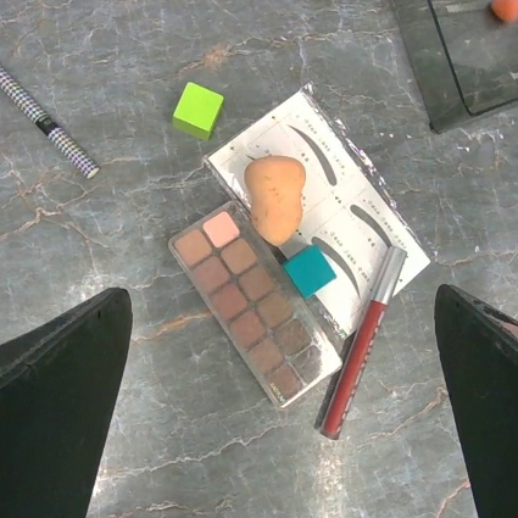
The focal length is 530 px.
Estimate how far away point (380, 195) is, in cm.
37.1
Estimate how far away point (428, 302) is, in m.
0.370
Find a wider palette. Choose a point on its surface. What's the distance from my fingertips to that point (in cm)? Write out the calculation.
Where the fingertips would meet: pixel (280, 299), depth ~ 14.9 cm
Wider palette: pixel (259, 307), depth ~ 33.9 cm
Forward = object depth - fingertip depth = 33.9 - 14.9 = 19.0 cm
Right of the fingertips ~ -1.6 cm
Down from the fingertips ~ 2.9 cm
Distance = sqrt(forward**2 + right**2 + down**2) = sqrt(19.0**2 + (-1.6)**2 + 2.9**2) = 19.3 cm
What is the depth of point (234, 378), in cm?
33.6
